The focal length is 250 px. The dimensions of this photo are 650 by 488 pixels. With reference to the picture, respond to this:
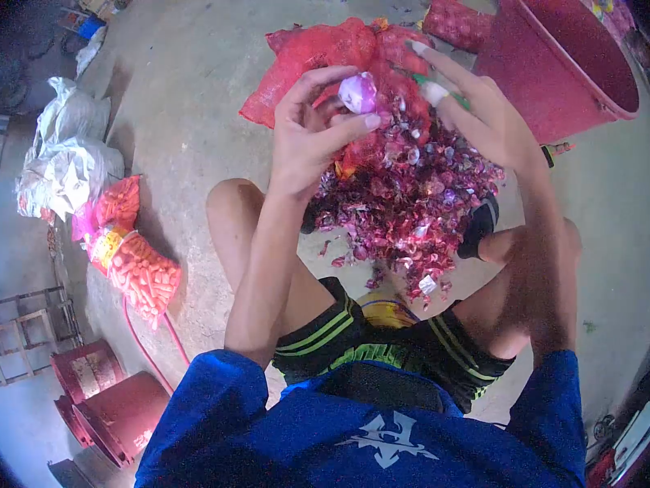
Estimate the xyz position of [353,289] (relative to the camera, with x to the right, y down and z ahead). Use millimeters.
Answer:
(93, 151, 821)

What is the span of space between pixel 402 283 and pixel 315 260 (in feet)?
0.985

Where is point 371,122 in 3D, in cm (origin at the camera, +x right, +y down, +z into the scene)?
(4.2, -11.0, 20.6)

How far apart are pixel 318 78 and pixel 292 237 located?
0.576 ft

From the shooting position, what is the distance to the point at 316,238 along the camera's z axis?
2.724ft

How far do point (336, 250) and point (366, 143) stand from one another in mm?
360

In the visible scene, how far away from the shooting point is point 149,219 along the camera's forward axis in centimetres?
125.3

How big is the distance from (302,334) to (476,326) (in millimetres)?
282

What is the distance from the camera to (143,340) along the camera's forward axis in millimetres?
1107

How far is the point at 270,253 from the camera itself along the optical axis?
10.90 inches

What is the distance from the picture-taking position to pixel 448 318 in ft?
1.329

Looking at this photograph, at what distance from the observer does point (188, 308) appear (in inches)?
38.52

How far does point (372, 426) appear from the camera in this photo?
0.241 meters

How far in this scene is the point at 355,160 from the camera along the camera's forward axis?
67.1 cm

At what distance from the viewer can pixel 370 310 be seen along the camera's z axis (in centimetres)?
61.9

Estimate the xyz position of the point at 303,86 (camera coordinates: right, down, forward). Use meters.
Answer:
(-0.021, -0.150, 0.205)
